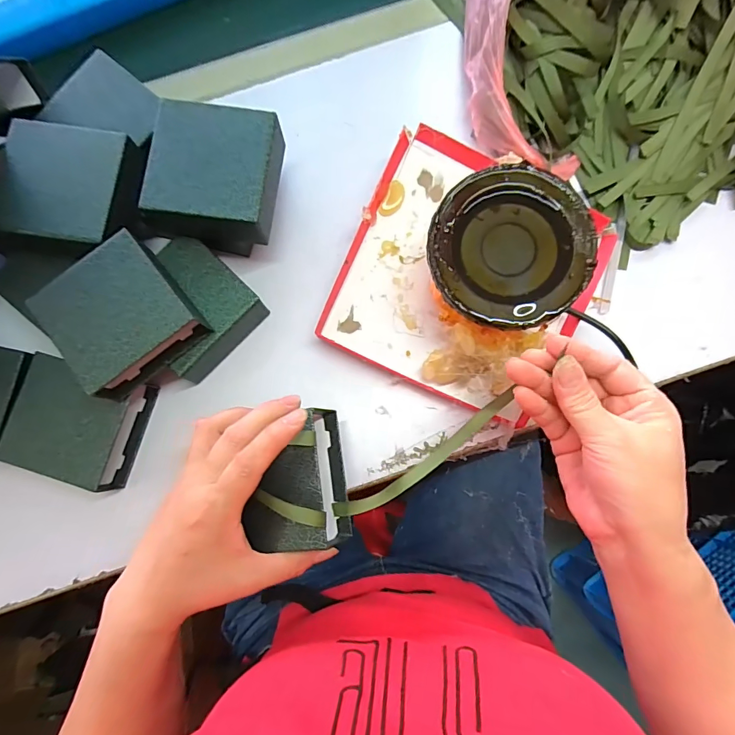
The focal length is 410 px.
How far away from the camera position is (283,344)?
37.5cm

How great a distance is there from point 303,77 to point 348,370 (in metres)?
0.294

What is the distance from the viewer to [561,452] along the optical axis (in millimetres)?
283

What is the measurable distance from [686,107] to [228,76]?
0.419m

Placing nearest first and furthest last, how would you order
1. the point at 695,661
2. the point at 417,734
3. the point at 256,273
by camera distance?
1. the point at 417,734
2. the point at 695,661
3. the point at 256,273

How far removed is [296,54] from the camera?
440mm

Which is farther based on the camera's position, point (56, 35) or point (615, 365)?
point (56, 35)

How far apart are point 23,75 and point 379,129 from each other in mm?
337

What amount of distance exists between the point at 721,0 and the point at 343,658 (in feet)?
1.961

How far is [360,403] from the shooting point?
36.0 cm

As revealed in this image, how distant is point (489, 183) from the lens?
305 millimetres

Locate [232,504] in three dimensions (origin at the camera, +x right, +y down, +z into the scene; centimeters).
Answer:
(-8.3, 8.5, 24.6)

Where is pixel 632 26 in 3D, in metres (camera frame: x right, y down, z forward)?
(0.236, -0.301, 0.394)

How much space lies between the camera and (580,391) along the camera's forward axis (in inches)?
9.99

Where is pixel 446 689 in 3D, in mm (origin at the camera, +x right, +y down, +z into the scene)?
(43, 177, 209)

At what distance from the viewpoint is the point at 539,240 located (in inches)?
12.04

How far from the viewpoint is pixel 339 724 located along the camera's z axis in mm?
190

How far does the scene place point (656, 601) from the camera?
0.748 ft

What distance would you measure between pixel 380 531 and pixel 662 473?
47.7 centimetres

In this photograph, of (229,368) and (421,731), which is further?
(229,368)

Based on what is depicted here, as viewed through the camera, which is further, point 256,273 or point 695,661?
point 256,273

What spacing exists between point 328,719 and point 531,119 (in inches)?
18.26

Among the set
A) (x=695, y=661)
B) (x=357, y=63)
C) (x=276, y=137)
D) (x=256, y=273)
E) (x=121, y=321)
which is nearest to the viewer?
(x=695, y=661)
